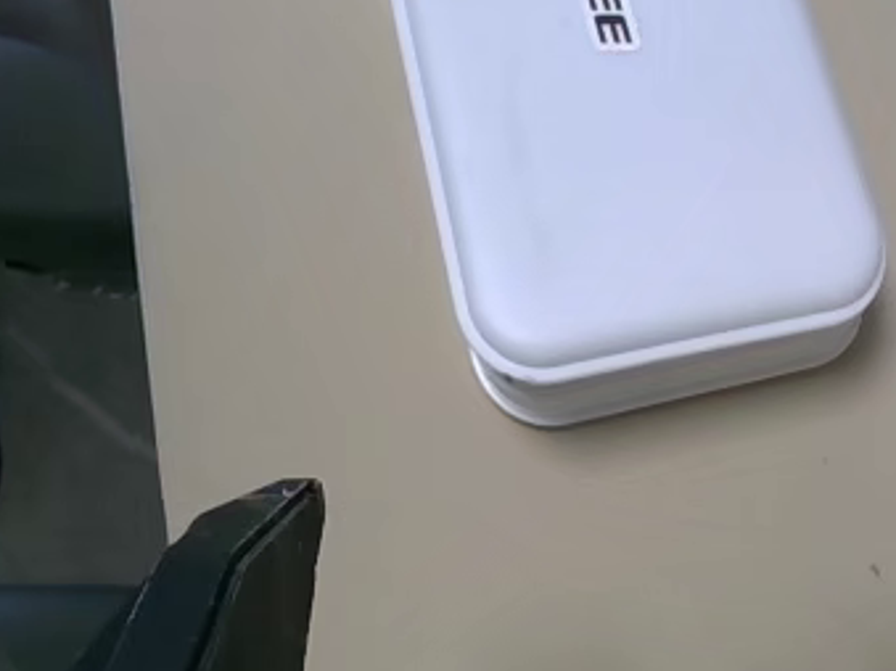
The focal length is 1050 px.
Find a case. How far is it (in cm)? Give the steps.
Position in the image: (611, 112)
Opposite edges: (418, 134), (819, 51)
Apparent size = sqrt((819 - 418)^2 + (134 - 51)^2) = 409 px
Real size ≈ 8.8 cm
Distance from the camera = focal length * real size / apparent size = 1050 * 8.8 / 409 = 22.6 cm
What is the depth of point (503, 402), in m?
0.223
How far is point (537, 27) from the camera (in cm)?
21.8
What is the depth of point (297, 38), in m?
0.253
